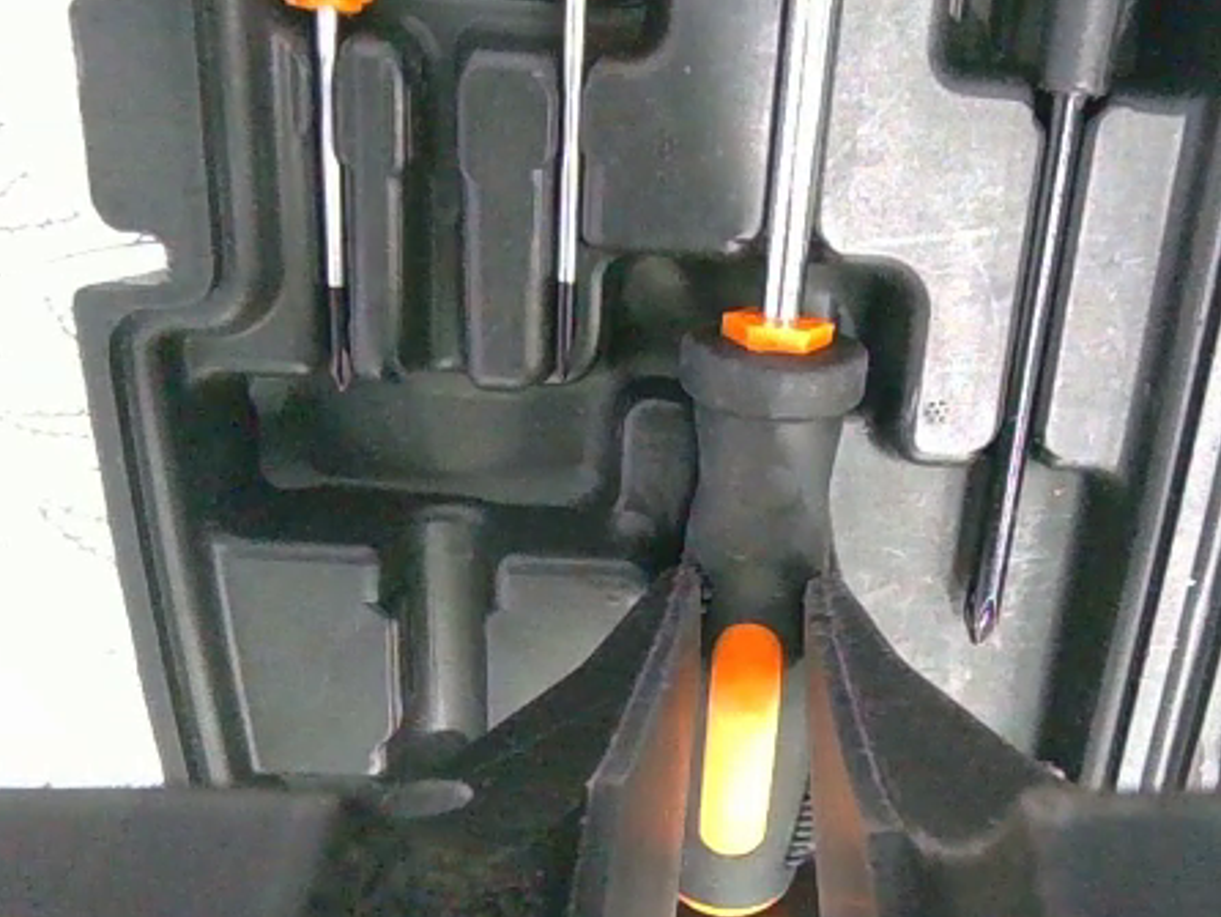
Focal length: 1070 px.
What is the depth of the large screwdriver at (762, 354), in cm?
14.3
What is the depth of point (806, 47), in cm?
12.8
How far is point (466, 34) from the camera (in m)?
0.131
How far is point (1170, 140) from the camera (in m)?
0.137
